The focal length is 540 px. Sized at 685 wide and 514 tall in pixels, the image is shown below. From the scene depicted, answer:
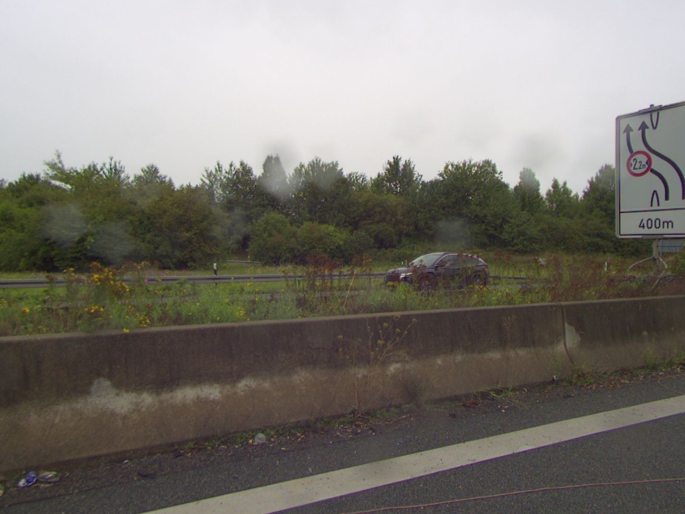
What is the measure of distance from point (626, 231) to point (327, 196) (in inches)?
2141

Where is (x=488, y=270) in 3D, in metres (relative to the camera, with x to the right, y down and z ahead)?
(2.18, 0.19, 8.30)

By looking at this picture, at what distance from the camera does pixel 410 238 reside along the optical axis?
6489 centimetres

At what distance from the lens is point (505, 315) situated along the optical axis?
5.64 m

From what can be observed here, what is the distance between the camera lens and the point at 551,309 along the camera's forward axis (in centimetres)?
628

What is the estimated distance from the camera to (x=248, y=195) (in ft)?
215

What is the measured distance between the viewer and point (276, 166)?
67.1 m

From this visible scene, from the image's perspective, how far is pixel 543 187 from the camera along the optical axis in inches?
2903

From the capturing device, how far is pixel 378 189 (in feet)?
224

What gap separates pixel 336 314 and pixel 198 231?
33.6 metres

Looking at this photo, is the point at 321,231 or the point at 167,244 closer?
the point at 167,244

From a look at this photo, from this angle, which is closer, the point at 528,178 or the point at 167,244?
the point at 167,244

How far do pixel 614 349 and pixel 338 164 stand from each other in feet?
228

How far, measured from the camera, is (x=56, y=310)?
4125mm

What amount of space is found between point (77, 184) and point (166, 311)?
1442 inches

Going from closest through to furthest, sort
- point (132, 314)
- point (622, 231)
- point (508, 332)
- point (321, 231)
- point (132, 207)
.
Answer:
point (132, 314) → point (508, 332) → point (622, 231) → point (132, 207) → point (321, 231)

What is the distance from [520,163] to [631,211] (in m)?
62.4

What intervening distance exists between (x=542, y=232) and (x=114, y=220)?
48.7 m

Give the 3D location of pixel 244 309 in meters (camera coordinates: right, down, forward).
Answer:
(-0.91, 0.47, 4.92)

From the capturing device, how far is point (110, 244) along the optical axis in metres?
32.0

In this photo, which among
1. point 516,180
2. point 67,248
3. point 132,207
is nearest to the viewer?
point 67,248

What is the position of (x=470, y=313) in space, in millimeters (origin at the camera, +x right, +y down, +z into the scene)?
(1265, 537, 5512)
